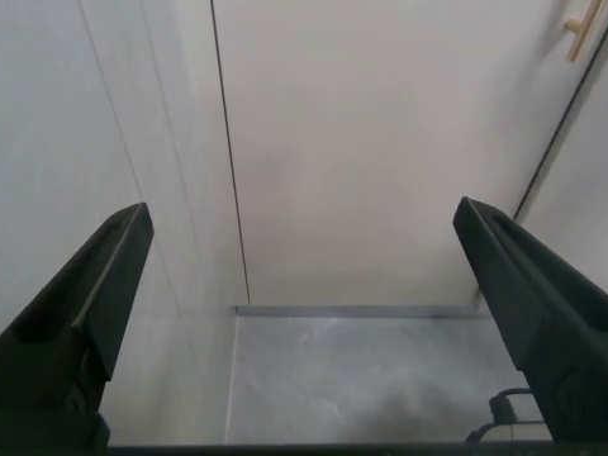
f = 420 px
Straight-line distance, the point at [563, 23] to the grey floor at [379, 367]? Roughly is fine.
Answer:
Around 58 centimetres, point to point.
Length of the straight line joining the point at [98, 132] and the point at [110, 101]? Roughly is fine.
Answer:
roughly 3 centimetres
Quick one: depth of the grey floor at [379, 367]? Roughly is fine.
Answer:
Roughly 76 centimetres from the viewpoint.
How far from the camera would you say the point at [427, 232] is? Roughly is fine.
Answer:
Somewhere near 75 centimetres.
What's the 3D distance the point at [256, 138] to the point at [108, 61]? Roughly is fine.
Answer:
32 centimetres or so.
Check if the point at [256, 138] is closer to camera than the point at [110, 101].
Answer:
no
